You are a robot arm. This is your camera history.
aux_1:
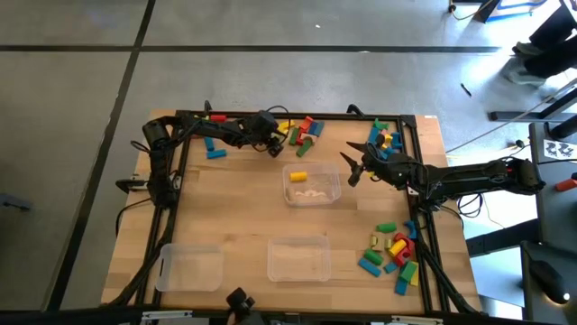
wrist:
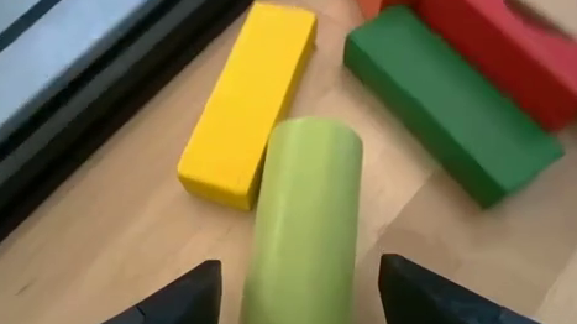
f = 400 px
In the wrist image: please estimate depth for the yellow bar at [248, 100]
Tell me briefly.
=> The camera is 135 mm from the yellow bar at [248, 100].
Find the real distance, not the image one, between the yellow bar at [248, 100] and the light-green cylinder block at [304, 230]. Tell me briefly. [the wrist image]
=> Just about 53 mm.
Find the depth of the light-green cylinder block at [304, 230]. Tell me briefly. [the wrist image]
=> I'd estimate 106 mm.
